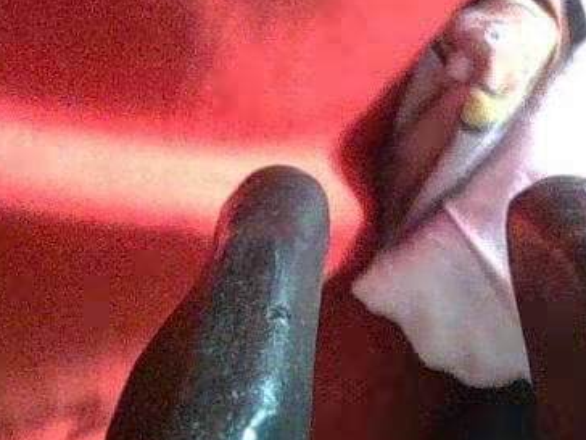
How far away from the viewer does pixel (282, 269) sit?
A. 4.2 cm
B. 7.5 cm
B.
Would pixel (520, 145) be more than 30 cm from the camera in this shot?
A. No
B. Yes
A.
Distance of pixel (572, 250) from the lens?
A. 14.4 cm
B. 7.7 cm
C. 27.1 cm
B.
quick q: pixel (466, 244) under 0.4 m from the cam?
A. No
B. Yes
B.
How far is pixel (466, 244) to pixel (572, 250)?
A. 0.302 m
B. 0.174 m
B.
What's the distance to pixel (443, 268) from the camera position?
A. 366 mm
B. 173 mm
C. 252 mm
C.
